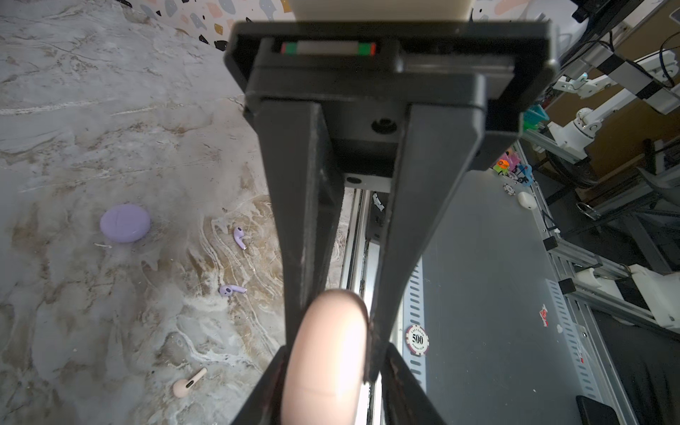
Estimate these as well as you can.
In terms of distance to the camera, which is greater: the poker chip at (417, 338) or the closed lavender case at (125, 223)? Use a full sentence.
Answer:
Between the poker chip at (417, 338) and the closed lavender case at (125, 223), the object deeper in the scene is the poker chip.
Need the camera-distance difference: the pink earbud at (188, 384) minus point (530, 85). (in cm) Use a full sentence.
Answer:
How much farther the pink earbud at (188, 384) is than point (530, 85) from the camera: 18.5 centimetres.
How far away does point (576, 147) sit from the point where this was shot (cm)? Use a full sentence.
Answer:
The camera's distance to point (576, 147) comes out to 102.4 centimetres.
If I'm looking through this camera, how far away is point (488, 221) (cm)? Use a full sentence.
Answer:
The image puts point (488, 221) at a depth of 59.4 centimetres.
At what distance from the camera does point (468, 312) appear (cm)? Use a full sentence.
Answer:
The depth of point (468, 312) is 43.5 centimetres.
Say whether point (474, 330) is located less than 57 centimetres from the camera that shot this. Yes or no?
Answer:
yes
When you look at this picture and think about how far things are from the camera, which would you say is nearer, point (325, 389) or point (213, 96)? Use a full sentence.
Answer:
Of point (325, 389) and point (213, 96), the one in front from the camera's view is point (325, 389).
